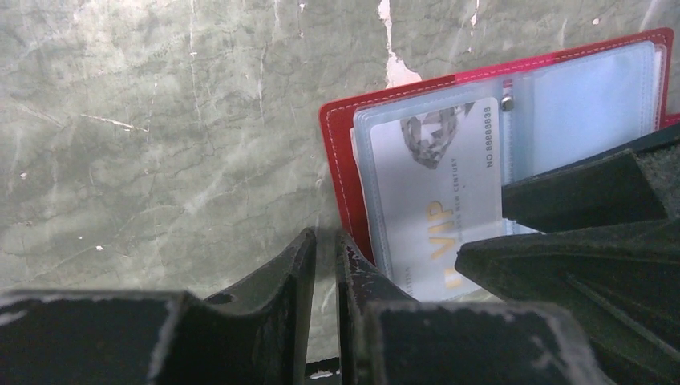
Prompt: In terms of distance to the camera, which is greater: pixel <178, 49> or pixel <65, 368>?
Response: pixel <178, 49>

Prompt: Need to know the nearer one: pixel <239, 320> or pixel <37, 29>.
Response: pixel <239, 320>

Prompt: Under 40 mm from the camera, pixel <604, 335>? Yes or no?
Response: no

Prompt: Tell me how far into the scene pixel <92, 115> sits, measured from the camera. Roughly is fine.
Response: 121 mm

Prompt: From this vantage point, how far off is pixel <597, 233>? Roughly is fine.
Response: 93 mm

